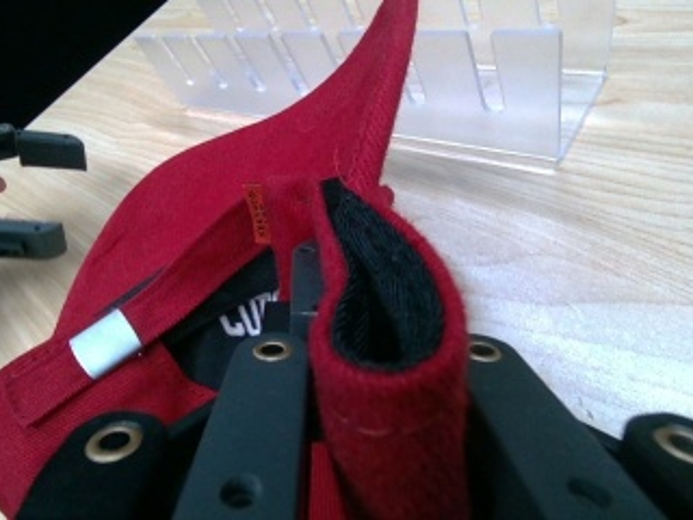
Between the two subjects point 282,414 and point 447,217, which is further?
point 447,217

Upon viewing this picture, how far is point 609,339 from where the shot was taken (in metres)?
0.175

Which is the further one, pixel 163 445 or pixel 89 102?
pixel 89 102

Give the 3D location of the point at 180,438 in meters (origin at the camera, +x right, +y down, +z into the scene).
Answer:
(-0.023, 0.025, 0.064)

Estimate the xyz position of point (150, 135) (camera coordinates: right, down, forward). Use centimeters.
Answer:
(-16.4, -10.4, 37.6)

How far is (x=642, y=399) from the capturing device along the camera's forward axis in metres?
0.161

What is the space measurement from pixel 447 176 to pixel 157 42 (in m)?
0.231

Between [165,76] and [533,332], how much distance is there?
32.3 cm

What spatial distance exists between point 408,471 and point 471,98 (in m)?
0.194

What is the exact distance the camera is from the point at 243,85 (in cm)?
31.0

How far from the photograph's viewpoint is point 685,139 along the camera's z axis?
21.3 cm

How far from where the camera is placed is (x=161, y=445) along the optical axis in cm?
5.8

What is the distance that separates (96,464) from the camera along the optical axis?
0.054m

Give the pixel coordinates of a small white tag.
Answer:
[107, 343]

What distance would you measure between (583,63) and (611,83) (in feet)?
0.057

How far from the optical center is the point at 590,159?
0.730 feet

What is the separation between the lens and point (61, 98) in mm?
494

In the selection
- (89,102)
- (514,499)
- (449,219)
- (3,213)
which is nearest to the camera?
(514,499)

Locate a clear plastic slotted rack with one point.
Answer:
[419,66]
